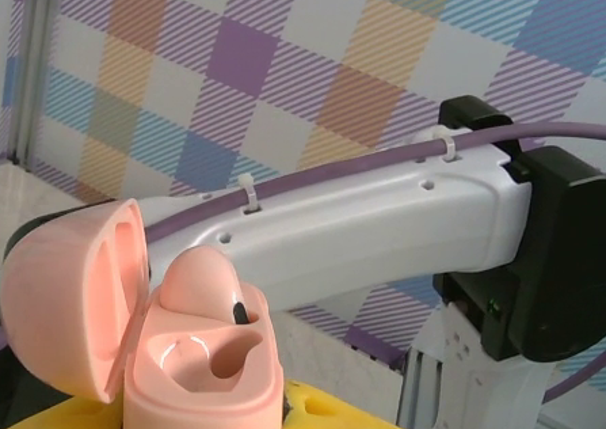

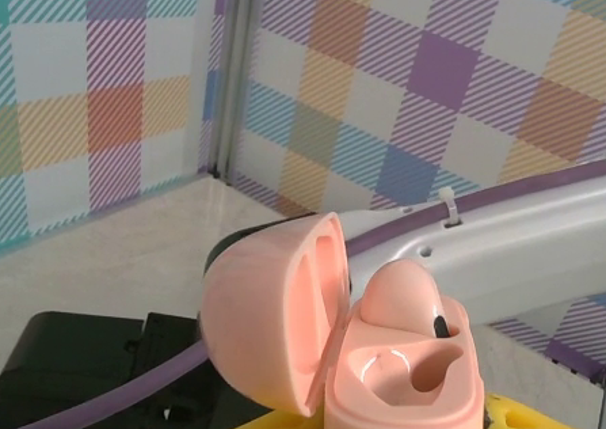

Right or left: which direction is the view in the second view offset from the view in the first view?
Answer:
left
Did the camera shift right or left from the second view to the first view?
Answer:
right
